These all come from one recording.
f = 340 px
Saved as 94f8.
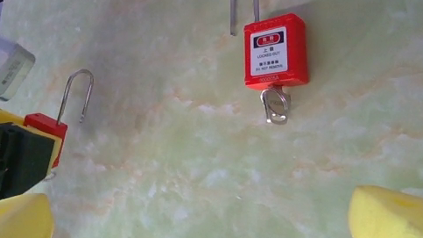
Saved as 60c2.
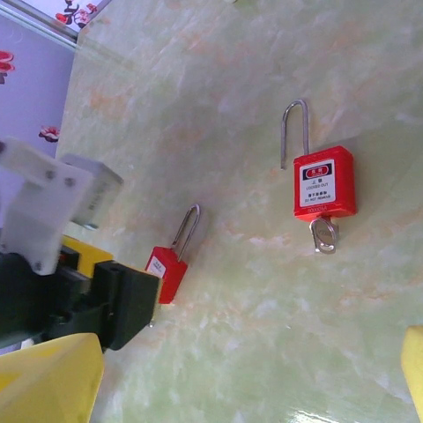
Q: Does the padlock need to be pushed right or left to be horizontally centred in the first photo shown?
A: Left.
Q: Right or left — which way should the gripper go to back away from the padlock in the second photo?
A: Left.
